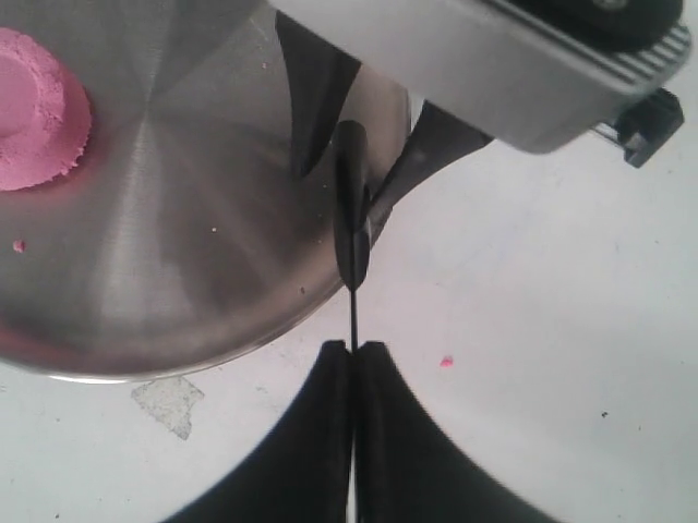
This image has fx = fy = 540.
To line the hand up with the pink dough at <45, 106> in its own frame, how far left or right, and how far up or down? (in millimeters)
129 millimeters left and 43 millimeters up
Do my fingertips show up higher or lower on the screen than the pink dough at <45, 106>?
lower
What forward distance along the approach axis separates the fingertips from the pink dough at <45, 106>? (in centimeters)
13.3 centimeters
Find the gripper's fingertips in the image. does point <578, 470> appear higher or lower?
lower
